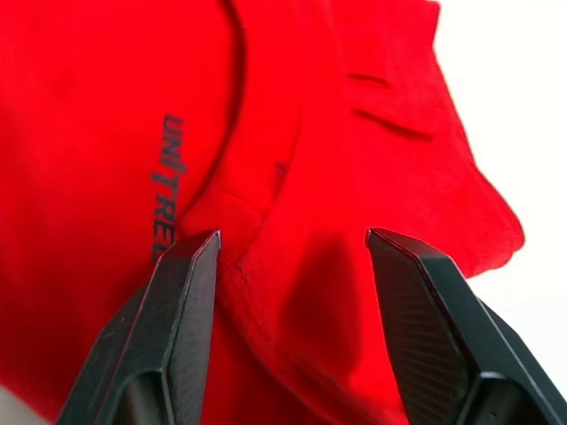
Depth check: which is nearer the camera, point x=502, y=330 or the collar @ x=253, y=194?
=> point x=502, y=330
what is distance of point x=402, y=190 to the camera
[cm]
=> 13.6 centimetres
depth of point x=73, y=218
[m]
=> 0.094 metres
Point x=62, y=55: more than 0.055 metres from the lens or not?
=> yes
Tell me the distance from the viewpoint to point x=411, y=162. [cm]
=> 14.4 centimetres
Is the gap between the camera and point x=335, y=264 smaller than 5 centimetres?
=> no
